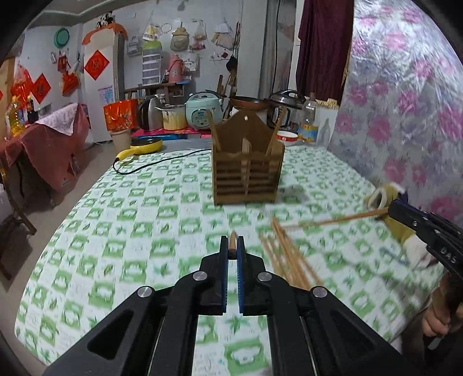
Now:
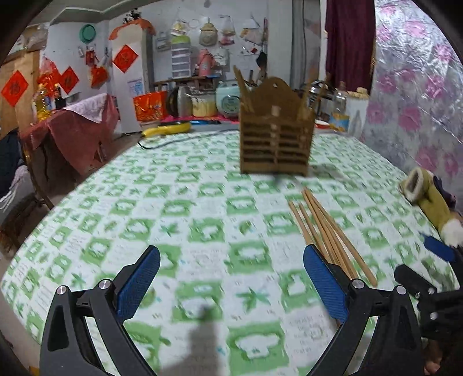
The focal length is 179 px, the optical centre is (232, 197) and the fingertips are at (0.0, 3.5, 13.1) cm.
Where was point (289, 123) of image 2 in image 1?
[259, 158]
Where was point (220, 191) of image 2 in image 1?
[198, 227]
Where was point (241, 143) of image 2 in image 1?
[214, 177]
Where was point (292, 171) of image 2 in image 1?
[262, 200]
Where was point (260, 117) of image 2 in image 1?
[232, 155]
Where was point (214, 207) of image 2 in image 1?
[195, 245]
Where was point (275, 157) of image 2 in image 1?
[246, 189]
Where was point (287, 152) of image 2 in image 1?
[257, 184]
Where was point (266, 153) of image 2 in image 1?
[238, 187]
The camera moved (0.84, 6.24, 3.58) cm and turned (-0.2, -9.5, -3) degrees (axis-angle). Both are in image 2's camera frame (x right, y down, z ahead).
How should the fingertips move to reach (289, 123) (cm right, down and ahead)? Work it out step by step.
Same point in image 1: (259, 158)
Lens distortion: too large to triangulate
Estimated depth ~ 29.6 cm
Right of the camera ~ 10.4 cm
Down from the camera ~ -13.5 cm
Offset = (right, down, depth) - fingertips = (10.4, -13.5, 29.6) - (0.0, 3.5, 13.1) = (10.4, -17.0, 16.5) cm
Between the fingers? no
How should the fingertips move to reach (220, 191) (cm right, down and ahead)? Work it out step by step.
Same point in image 1: (198, 227)
Lens distortion: small
Without the rotation = (198, 227) rotated by (0.2, 9.5, 3) degrees = (227, 225)
Parallax in y = 225 - 191 = 34 px
Pixels from centre = 225 - 197 = 28 px
Depth = (focal length * move down - pixels from centre * move ahead) / parallax = (179 * 6.24 - 28 * 3.58) / 34 = (1116.96 - 100.24) / 34 = 1016.72 / 34 = 29.9 cm
Right of the camera = (x - centre x) * depth / focal length = (220 - 232) * 29.9 / 179 = -2.0 cm
Down from the camera = (y - centre y) * depth / focal length = (191 - 197) * 29.9 / 179 = -1.0 cm
Offset = (right, down, depth) - fingertips = (-2.0, -1.0, 29.9) - (0.0, 3.5, 13.1) = (-2.0, -4.5, 16.8) cm
Between the fingers? no
